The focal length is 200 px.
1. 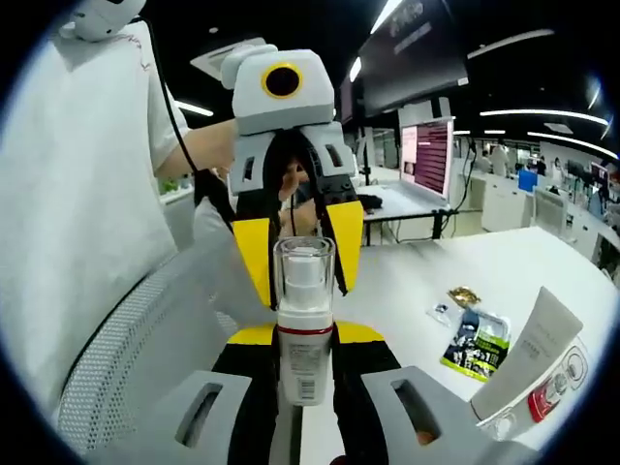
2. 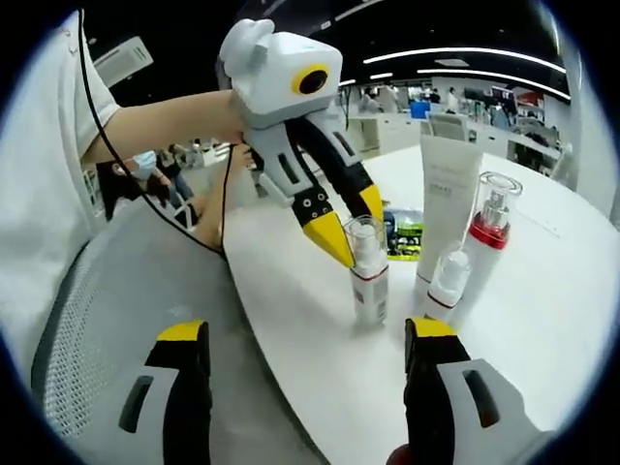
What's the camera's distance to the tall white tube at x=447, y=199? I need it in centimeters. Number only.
15.1
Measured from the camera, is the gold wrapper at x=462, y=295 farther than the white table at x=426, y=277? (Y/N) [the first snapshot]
N
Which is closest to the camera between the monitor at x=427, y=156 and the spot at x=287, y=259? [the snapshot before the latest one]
spot at x=287, y=259
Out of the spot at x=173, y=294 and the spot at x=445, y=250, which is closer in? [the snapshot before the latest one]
spot at x=173, y=294
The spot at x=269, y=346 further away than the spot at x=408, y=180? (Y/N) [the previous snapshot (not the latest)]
N
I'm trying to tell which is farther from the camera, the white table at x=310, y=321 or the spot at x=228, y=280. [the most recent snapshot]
spot at x=228, y=280
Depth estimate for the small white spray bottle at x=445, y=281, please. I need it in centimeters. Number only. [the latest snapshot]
12.4
